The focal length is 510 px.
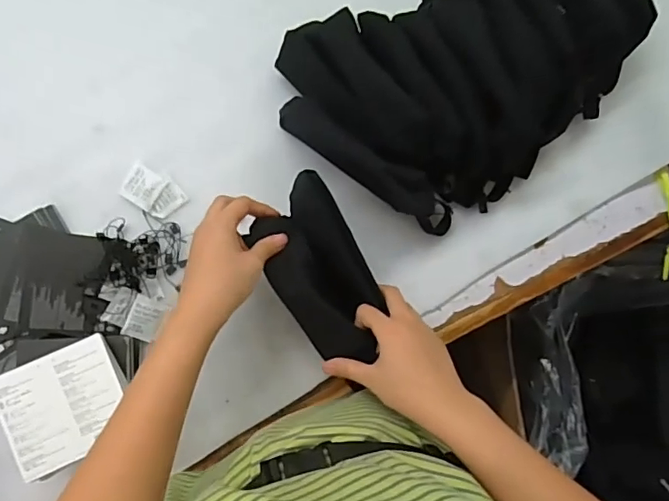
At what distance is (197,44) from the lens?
612 mm

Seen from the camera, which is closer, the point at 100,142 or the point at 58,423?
the point at 58,423

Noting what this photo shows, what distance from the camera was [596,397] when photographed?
86.3 cm

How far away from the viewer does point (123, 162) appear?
22.48 inches

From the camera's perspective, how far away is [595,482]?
908mm

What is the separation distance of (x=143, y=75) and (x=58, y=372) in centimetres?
34.4

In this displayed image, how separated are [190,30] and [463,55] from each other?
1.066ft

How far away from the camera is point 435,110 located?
501 mm

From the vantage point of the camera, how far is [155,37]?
60.2cm

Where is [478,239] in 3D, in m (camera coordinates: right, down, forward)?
(0.166, -0.013, 0.589)

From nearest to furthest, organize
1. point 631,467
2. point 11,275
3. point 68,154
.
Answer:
point 11,275
point 68,154
point 631,467

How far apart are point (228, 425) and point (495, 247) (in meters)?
0.353

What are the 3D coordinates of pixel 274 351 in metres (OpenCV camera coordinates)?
(-0.064, 0.108, 0.548)

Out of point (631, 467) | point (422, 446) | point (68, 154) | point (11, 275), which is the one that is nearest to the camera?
point (422, 446)

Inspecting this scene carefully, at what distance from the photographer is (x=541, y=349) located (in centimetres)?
80.0

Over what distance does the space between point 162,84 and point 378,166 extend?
28.4cm

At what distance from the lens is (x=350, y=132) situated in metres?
0.520

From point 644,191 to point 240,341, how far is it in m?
0.508

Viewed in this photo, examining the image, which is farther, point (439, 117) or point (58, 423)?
point (439, 117)

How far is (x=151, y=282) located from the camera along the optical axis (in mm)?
532

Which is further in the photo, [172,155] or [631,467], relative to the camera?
[631,467]

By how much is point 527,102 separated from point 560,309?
42.3cm

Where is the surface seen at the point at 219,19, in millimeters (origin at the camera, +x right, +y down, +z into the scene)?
(-138, -277, 615)
